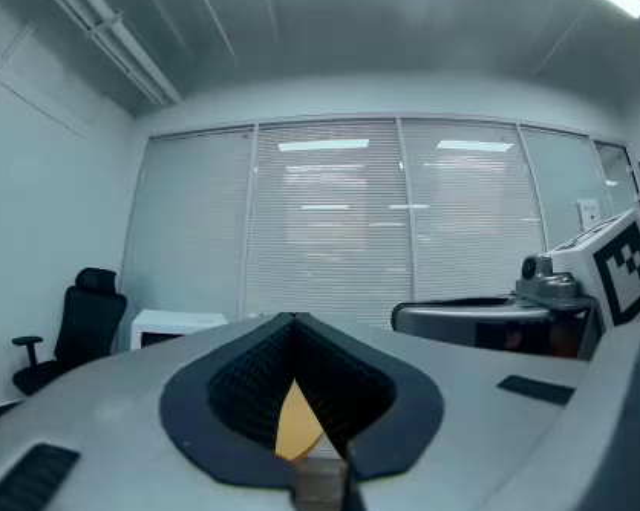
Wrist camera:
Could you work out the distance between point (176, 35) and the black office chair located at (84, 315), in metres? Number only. 2.525
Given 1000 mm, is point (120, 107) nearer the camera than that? no
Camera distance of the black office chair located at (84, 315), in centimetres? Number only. 112.4
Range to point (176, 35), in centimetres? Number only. 125.9
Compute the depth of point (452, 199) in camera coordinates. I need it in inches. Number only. 59.3
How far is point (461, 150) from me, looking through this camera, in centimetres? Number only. 153.3
